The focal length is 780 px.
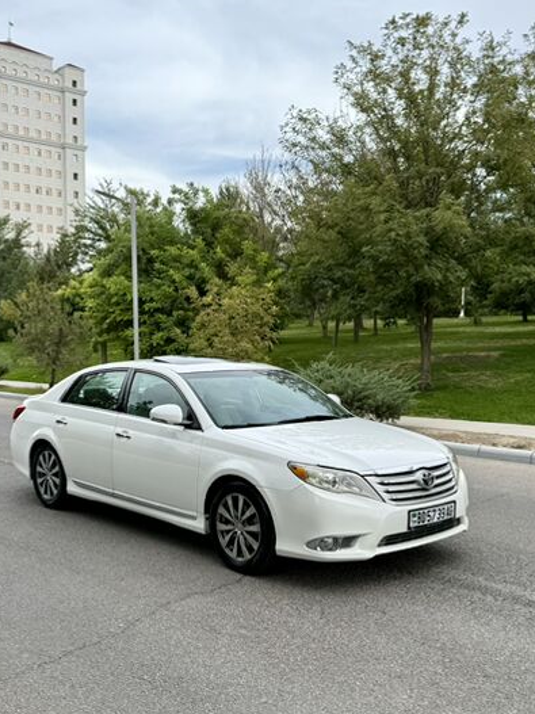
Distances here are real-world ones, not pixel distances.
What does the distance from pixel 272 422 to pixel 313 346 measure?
31.4 metres

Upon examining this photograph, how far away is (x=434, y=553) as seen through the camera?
5997 mm

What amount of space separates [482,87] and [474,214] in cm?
290

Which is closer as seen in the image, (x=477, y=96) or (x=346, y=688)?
(x=346, y=688)

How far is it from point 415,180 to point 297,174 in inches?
454

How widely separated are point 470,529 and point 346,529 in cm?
215

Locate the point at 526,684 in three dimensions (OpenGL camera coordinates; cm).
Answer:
(126, -160, -375)

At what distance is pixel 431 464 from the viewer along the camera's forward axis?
18.1 feet

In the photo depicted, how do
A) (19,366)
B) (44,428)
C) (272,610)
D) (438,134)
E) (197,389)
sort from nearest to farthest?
(272,610) < (197,389) < (44,428) < (438,134) < (19,366)

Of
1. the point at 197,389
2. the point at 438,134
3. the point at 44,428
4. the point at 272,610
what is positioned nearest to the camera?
the point at 272,610

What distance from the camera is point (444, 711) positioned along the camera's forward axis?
3.45 m

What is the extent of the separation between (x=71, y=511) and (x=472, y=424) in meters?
8.86

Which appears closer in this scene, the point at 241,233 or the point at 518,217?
the point at 518,217

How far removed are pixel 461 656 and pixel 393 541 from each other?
3.99ft

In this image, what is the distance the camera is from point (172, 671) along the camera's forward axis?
384cm

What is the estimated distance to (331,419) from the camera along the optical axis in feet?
21.3

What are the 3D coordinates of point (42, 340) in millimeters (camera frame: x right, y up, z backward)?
(-6957, 499, -23895)

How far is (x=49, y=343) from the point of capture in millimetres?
23960

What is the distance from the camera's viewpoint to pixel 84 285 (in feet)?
97.0

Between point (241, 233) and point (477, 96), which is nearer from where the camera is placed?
point (477, 96)

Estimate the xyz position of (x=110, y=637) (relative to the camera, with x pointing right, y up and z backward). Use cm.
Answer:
(-89, -158, -428)

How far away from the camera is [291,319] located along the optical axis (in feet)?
129

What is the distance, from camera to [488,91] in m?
18.6
